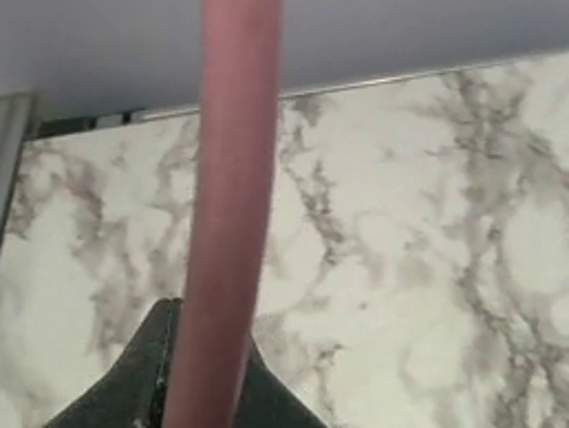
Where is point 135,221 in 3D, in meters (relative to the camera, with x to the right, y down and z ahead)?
(-0.104, 0.005, 0.598)

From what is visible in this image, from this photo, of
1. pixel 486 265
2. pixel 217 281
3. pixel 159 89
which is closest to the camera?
pixel 217 281

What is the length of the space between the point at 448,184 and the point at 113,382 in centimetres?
50.0

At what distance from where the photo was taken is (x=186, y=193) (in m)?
0.613

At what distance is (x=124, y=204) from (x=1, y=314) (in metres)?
0.118

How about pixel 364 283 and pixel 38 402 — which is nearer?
pixel 38 402

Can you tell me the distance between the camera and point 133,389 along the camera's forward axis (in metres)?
0.099

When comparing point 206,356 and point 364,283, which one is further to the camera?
point 364,283

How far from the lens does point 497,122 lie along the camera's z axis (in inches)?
24.58

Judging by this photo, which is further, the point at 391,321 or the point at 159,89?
the point at 159,89

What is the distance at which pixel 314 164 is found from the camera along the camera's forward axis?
2.022ft

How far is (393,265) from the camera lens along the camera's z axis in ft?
1.760

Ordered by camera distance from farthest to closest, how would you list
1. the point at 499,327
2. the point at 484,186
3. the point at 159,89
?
the point at 159,89, the point at 484,186, the point at 499,327

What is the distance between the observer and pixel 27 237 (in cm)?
60.2

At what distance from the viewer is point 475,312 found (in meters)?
0.502

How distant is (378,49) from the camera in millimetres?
719

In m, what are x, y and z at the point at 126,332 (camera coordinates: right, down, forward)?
(-0.097, 0.072, 0.525)

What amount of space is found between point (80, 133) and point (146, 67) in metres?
0.083

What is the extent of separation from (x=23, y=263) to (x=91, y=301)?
0.227 ft

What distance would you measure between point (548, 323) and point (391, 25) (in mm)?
309

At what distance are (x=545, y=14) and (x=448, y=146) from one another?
0.589 feet

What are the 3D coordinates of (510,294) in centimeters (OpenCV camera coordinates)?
(13.0, 4.7, 50.9)

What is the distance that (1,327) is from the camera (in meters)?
0.542
